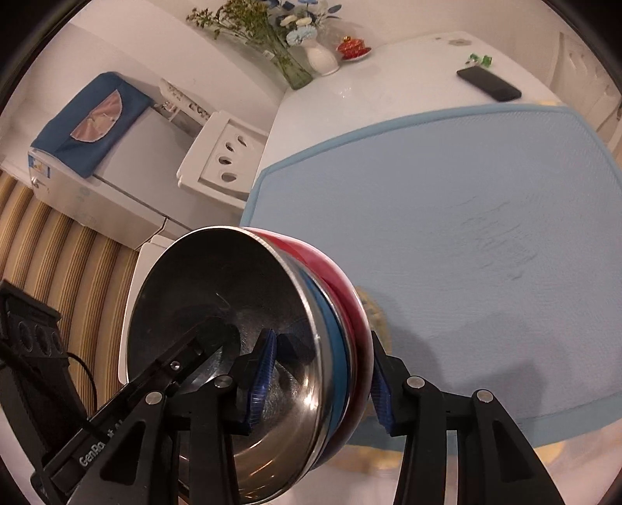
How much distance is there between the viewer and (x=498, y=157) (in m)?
0.23

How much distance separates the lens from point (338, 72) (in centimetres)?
59.2

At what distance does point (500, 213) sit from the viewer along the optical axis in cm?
21.3

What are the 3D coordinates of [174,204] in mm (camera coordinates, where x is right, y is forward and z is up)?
(-619, 909, 316)

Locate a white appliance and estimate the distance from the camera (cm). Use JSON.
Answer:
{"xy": [144, 163], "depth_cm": 76.0}

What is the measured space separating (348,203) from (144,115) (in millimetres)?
1118

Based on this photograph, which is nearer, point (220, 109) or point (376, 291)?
point (376, 291)

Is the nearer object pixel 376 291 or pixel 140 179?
pixel 376 291

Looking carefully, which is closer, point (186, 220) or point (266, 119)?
point (266, 119)

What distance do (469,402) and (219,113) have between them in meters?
0.87

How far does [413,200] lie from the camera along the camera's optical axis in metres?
0.29

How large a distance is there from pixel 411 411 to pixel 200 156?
690 mm

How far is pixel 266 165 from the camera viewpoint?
1.803 feet

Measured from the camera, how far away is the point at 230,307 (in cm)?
14.2

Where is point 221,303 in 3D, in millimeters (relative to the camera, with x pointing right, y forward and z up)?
(-57, 142, -17)

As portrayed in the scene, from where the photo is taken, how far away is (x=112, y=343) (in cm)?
100.5

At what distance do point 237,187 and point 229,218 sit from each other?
0.63m

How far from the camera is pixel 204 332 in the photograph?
0.12 metres
